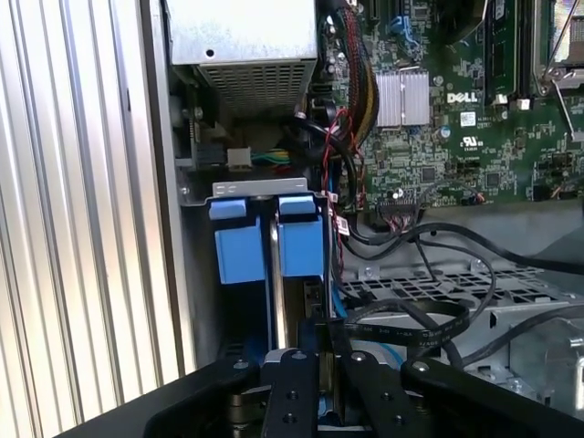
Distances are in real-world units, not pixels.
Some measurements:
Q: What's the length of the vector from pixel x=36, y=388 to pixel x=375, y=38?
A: 42.6 cm
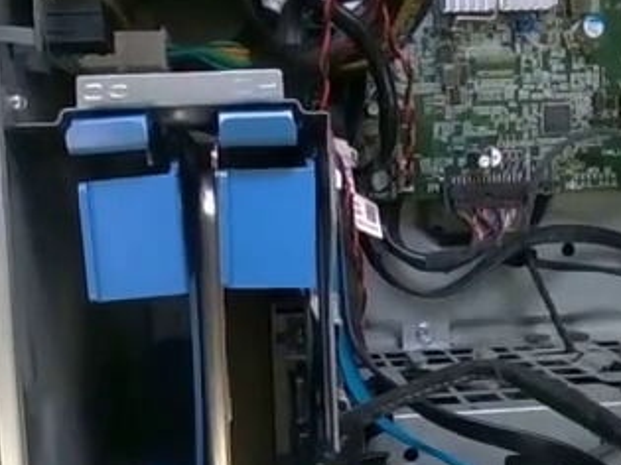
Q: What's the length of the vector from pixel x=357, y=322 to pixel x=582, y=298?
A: 14.0 cm
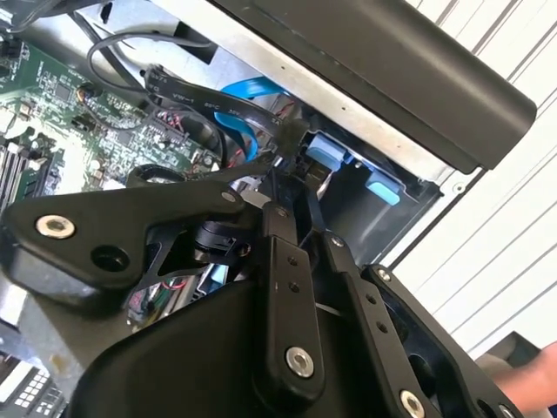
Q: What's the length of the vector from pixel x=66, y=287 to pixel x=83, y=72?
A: 28.5 cm
